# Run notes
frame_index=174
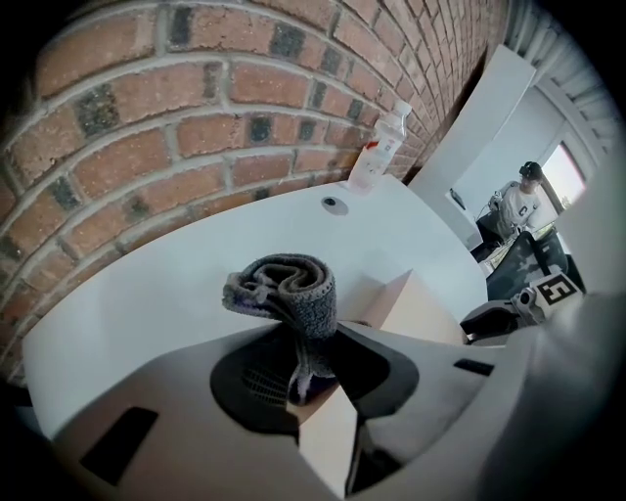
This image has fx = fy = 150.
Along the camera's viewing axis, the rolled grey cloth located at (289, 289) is 0.08 metres out.
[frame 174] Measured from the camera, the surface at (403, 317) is 0.13 metres away.
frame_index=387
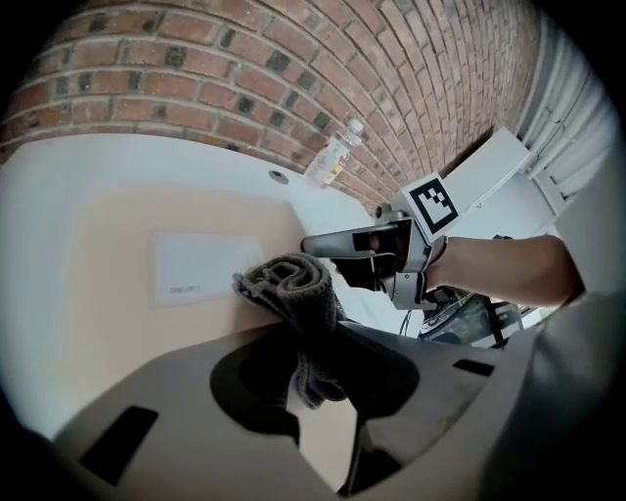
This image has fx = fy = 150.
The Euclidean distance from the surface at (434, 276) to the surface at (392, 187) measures 0.82 metres.
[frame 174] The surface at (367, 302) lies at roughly 0.20 metres from the camera.
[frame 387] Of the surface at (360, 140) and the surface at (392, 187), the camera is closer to the surface at (360, 140).
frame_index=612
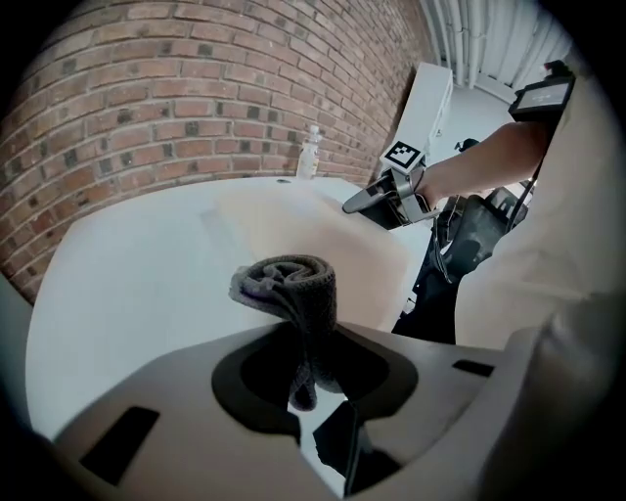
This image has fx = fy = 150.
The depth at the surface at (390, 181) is 0.25 metres.
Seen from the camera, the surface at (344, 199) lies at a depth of 0.56 metres.
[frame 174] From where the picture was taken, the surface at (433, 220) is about 0.45 metres away.
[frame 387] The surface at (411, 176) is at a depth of 0.74 metres.
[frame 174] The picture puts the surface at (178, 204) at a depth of 0.16 metres.
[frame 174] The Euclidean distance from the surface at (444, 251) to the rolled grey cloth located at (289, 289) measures 0.49 metres.
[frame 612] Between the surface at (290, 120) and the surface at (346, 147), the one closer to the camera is the surface at (290, 120).
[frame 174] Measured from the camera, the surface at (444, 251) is 0.35 metres away.
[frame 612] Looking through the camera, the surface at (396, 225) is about 0.30 metres away.
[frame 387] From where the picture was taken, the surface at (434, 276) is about 0.15 metres away.
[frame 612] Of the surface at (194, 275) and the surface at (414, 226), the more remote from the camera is the surface at (414, 226).
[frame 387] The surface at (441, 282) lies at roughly 0.15 metres from the camera.
